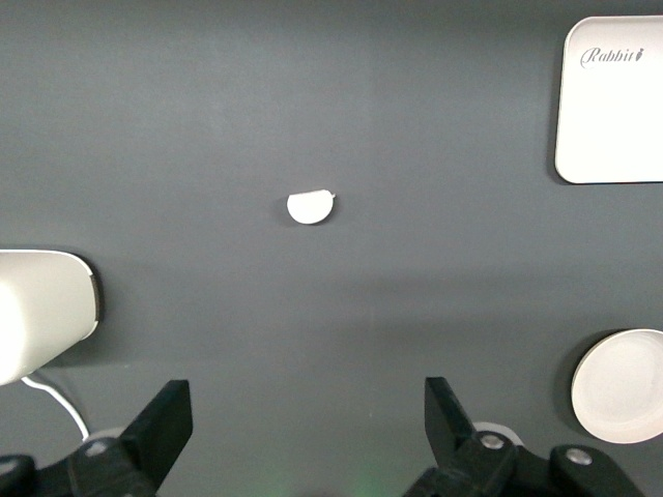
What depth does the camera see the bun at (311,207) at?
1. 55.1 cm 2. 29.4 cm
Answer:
1.
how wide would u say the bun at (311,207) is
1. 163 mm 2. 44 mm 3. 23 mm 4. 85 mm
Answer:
2.
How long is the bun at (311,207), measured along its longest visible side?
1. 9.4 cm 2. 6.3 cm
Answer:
2.
